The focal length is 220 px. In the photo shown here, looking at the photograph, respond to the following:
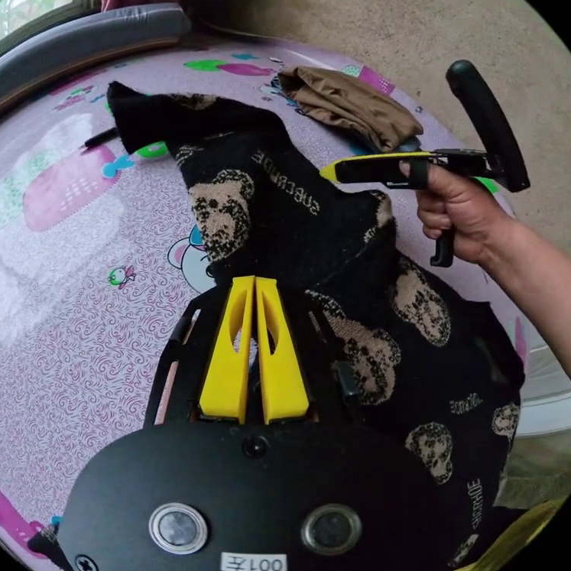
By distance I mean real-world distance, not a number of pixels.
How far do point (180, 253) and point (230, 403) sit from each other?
0.443 feet

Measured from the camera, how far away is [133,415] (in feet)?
0.349

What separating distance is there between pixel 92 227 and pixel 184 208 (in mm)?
91

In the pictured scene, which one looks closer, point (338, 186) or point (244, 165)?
point (244, 165)

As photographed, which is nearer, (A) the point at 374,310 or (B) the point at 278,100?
(A) the point at 374,310

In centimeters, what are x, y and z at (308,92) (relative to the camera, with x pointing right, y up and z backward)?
(4.7, 32.3, -27.4)

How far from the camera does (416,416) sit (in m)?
0.166

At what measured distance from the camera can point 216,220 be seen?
6.32 inches

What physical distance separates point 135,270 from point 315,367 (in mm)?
150

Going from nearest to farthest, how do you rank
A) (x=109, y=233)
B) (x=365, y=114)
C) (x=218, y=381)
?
(x=218, y=381) < (x=109, y=233) < (x=365, y=114)

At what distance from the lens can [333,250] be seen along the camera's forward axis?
0.186m

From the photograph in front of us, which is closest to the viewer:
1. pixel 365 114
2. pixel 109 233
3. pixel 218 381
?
pixel 218 381

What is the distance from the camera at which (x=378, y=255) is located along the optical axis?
0.599 ft

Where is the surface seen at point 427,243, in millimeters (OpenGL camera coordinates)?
(217, 62, -283)

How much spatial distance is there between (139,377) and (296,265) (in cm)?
14.7

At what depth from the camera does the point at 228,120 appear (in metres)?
0.194

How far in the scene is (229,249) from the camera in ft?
0.520

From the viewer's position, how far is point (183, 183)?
0.185m

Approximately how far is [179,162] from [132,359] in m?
0.184

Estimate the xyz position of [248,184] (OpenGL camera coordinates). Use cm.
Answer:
(-3.1, 9.0, -17.6)

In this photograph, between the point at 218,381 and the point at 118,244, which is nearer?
the point at 218,381

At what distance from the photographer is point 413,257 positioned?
10.13 inches

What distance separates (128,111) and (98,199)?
9.3 cm
